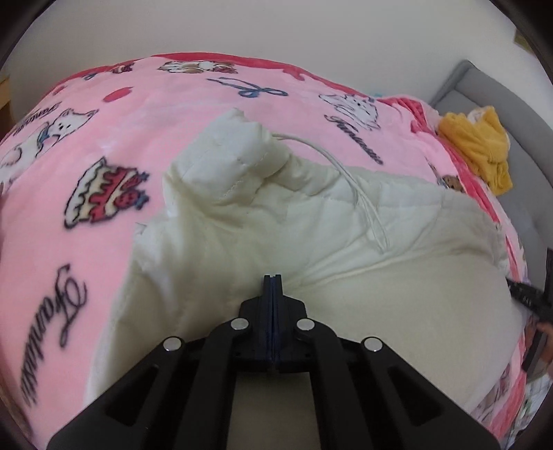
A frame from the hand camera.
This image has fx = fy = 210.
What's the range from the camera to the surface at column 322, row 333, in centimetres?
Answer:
about 7.3 cm
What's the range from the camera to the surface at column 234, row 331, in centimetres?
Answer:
about 7.3 cm
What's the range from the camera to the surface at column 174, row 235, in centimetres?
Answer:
about 10.4 cm
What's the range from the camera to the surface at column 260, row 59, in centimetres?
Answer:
about 57.7 cm
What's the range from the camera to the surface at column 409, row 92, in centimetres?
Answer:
about 81.8 cm
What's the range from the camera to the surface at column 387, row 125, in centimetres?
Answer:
about 58.5 cm
